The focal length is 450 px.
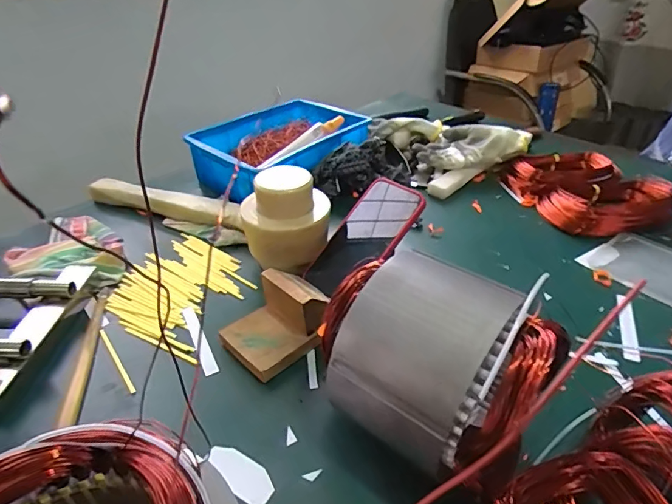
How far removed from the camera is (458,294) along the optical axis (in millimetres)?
331

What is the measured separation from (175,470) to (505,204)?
2.169 ft

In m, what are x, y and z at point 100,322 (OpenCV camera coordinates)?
(-0.270, 0.081, 0.518)

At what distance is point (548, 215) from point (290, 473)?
0.556 meters

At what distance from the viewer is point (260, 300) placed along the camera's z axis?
0.538 metres

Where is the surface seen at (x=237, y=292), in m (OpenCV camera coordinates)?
(-0.122, 0.051, 0.561)

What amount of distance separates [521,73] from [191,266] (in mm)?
1455

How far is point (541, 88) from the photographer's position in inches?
61.71

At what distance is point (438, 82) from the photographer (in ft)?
6.434

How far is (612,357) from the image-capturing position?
473 mm

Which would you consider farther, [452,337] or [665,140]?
[665,140]

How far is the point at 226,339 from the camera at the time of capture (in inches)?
18.79

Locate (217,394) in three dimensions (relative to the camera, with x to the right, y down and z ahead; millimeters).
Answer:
(-117, 141, 445)

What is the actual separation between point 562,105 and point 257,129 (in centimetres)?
138.7

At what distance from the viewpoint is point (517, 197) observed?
0.744 meters

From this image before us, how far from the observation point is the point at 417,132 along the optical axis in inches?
34.90

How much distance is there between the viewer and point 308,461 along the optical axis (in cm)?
38.8

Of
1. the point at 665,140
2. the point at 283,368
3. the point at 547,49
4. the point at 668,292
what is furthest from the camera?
the point at 547,49

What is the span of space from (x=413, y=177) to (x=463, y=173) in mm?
85

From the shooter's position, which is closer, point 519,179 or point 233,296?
point 233,296

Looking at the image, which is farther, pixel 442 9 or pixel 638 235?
pixel 442 9

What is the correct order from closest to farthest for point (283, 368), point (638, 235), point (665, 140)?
point (283, 368)
point (638, 235)
point (665, 140)

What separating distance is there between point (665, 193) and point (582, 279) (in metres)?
0.240
